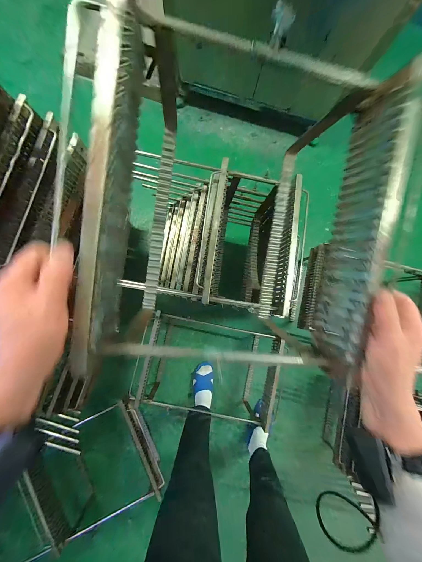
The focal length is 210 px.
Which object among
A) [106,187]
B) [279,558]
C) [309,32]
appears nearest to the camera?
[106,187]

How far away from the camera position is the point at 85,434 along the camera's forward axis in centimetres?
102.8

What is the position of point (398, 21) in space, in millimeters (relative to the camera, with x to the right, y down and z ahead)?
(667, -927, 759)

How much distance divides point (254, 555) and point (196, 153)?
1.754 meters

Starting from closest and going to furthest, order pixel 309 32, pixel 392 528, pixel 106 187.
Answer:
pixel 106 187 → pixel 392 528 → pixel 309 32

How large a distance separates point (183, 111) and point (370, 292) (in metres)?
1.432

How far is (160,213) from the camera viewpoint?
433 mm

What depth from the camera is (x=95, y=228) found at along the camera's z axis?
22.0 centimetres

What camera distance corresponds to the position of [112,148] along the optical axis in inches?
8.71

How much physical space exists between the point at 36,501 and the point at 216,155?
1.879 metres

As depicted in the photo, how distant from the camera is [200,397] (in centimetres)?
105.1

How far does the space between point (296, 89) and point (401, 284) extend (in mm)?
1217

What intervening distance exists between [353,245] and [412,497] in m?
0.311

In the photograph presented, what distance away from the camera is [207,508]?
55.0 centimetres

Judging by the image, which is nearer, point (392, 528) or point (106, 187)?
point (106, 187)

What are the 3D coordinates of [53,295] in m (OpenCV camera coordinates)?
(-0.155, 0.014, 0.210)

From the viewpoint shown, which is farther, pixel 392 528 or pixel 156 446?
pixel 156 446

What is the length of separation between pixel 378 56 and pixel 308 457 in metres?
1.891

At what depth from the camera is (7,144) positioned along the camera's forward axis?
1.502ft

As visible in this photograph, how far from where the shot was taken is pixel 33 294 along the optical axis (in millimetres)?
205

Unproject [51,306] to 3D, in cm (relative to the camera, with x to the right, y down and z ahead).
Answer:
(-15.7, 2.5, 20.9)

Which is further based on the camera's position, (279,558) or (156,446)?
(156,446)

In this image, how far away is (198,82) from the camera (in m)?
1.118
